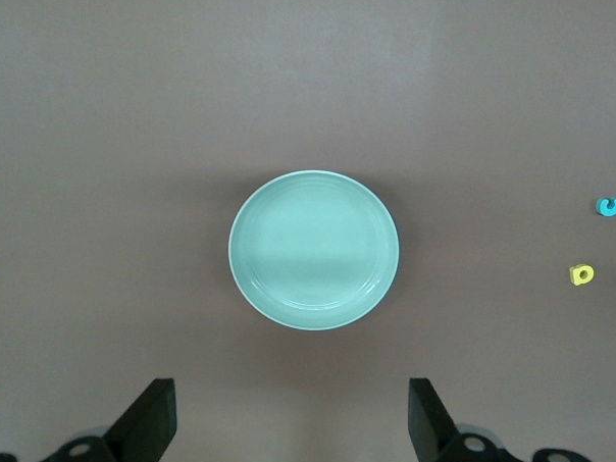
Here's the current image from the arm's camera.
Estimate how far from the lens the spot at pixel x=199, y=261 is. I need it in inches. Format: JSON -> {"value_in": 19.4}
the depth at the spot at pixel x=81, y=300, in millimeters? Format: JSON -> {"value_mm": 512}
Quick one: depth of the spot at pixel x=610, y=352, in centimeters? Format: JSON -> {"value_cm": 51.7}
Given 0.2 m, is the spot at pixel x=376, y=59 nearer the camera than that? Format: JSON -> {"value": false}
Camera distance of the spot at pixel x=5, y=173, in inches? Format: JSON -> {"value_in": 18.3}
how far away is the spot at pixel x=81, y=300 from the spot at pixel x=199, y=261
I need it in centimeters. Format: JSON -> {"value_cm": 16.7}
